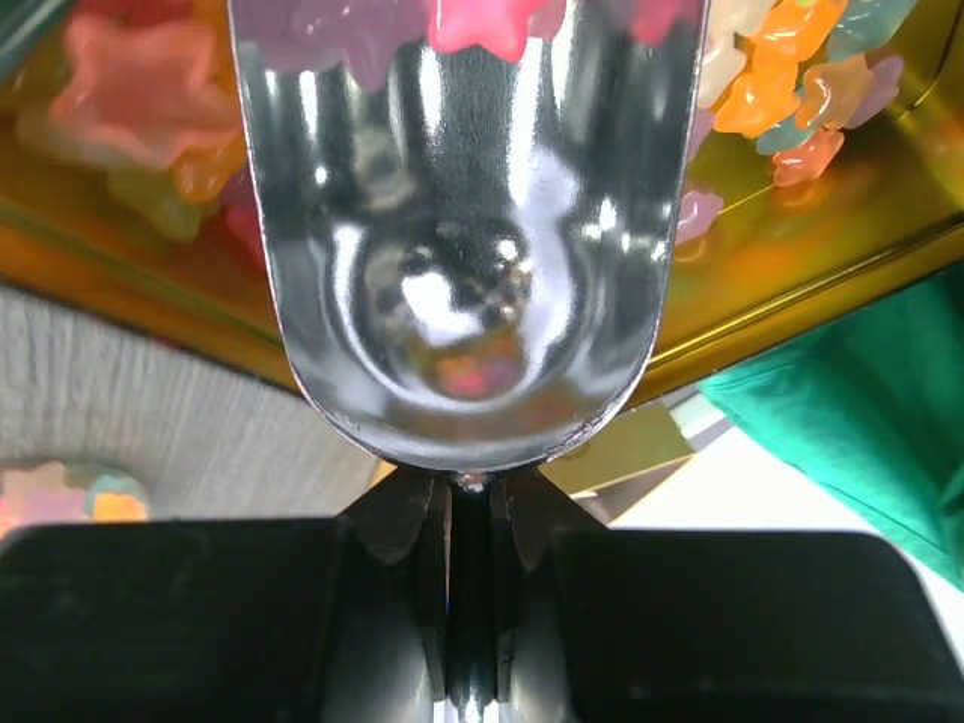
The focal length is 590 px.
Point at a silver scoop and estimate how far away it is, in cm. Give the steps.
Location: (470, 217)
Opposite edges: (466, 50), (466, 470)
Apparent span = 470 - 50 = 420 px
Real span ≈ 5.9 cm
Distance from the camera = focal length × real span / apparent span = 590 × 5.9 / 420 = 8.3 cm
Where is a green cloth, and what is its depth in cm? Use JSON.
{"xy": [854, 402], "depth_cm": 28.9}
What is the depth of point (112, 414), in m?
0.177
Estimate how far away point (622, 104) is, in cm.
7.5
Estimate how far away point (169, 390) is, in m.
0.180
